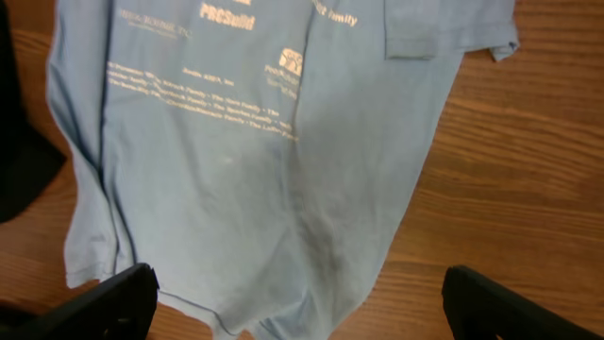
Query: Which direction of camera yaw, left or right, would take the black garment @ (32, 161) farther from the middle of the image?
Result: Right
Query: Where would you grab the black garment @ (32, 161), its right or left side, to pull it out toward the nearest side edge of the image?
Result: Left
